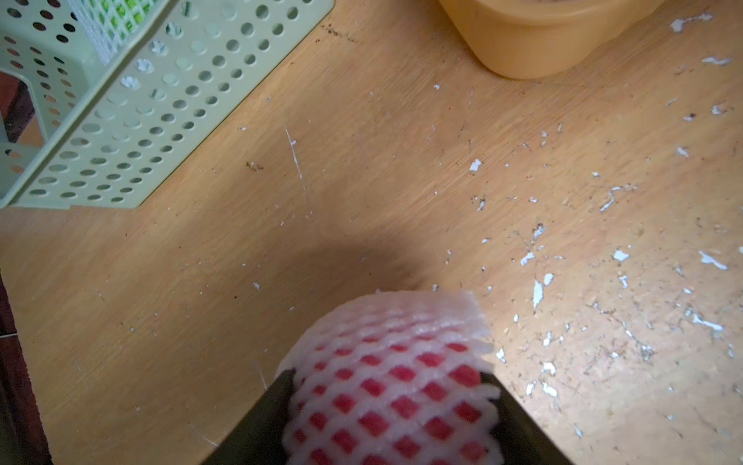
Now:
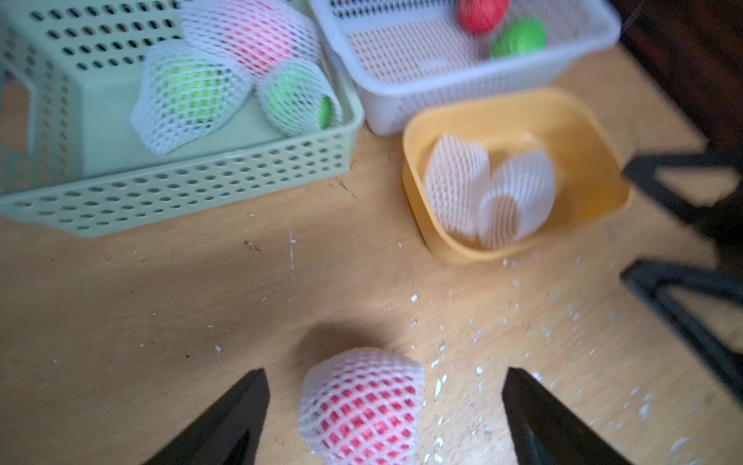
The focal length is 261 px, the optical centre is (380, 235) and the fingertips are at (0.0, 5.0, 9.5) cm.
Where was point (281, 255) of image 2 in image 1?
[286, 166]
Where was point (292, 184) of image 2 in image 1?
[270, 65]
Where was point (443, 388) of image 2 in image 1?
[547, 292]
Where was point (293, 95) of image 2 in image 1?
out of view
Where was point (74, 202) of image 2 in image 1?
[74, 176]
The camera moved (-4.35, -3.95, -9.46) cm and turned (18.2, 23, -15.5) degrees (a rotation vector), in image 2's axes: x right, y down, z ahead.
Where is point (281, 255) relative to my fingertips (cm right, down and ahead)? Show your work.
Match in image 1: (286, 166)
Lens distortion: small
Without the rotation = (286, 166) rotated by (-18.2, -23, 15.5) degrees = (167, 201)
Shift in x = 167 − 281 = -114 px
Pixels from centre = 167 − 380 = -213 px
Depth = (focal length × move right − pixels from centre × move ahead) / shift = (261 × (-4.35) − (-213) × (-9.46)) / (-114) = (-1135.35 − 2014.98) / (-114) = -3150.33 / (-114) = 27.6 cm
Right of the camera = (x − centre x) × depth / focal length = (281 − 380) × 27.6 / 261 = -10.5 cm
Down from the camera = (y − centre y) × depth / focal length = (255 − 235) × 27.6 / 261 = 2.1 cm
From the fingertips = (right, down, depth) − fingertips = (-10.5, 2.1, 27.6) − (0.0, 5.0, 9.5) = (-10.5, -2.9, 18.1) cm
Between the fingers? no
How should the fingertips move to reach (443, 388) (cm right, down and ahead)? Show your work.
Match in image 1: (547, 292)
Lens distortion: small
Without the rotation = (547, 292) rotated by (-18.2, -23, 15.5) degrees = (407, 403)
Shift in x = 407 − 443 = -36 px
Pixels from centre = 407 − 380 = 27 px
Depth = (focal length × move right − pixels from centre × move ahead) / shift = (261 × (-4.35) − 27 × (-9.46)) / (-36) = (-1135.35 − (-255.42)) / (-36) = -879.93 / (-36) = 24.4 cm
Right of the camera ≈ 5.9 cm
Down from the camera ≈ 13.4 cm
From the fingertips = (right, down, depth) − fingertips = (5.9, 13.4, 24.4) − (0.0, 5.0, 9.5) = (5.9, 8.4, 14.9) cm
Between the fingers? no
